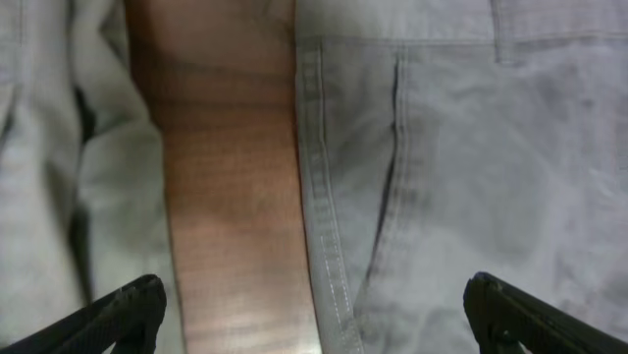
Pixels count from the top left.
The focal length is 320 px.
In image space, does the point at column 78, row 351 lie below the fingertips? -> yes
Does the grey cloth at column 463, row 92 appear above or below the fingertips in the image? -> above
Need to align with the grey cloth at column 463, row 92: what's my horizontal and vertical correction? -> right: 8.8 cm, up: 3.4 cm
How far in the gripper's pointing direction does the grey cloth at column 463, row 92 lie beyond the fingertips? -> 12.2 cm
